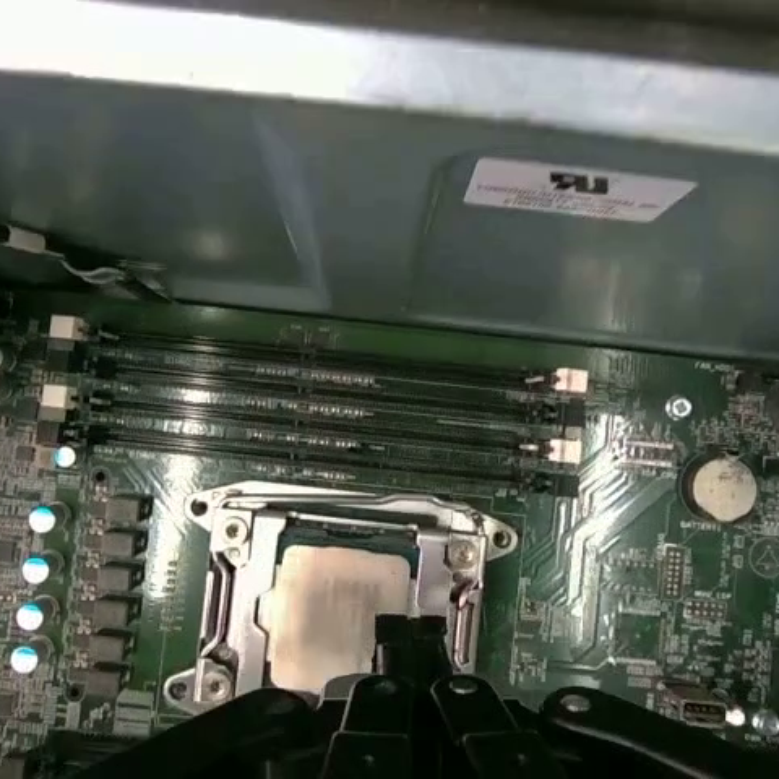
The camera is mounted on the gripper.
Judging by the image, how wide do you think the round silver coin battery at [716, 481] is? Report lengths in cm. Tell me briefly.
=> The real-world width of the round silver coin battery at [716, 481] is close to 2.0 centimeters.
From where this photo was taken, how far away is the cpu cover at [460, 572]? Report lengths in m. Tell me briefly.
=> In camera coordinates, the cpu cover at [460, 572] has a depth of 0.193 meters.
